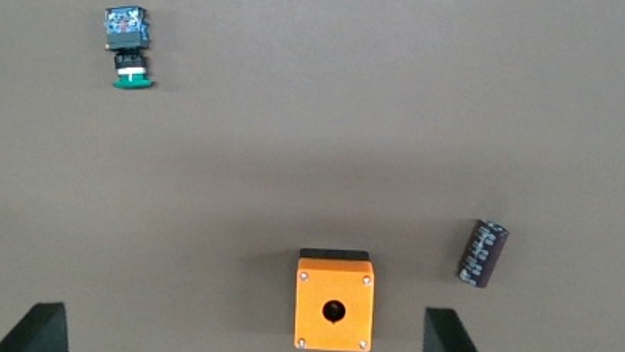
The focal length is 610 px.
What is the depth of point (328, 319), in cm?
57.5
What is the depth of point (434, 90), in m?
0.61
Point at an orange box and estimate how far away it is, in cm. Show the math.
Location: (335, 299)
Edges: (332, 349), (336, 250)
Apparent span = √((336 − 332)² + (349 − 250)²) = 99 px
True span ≈ 9.3 cm
Distance = focal length × true span / apparent span = 610 × 9.3 / 99 = 57.3 cm
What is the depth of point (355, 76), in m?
0.61
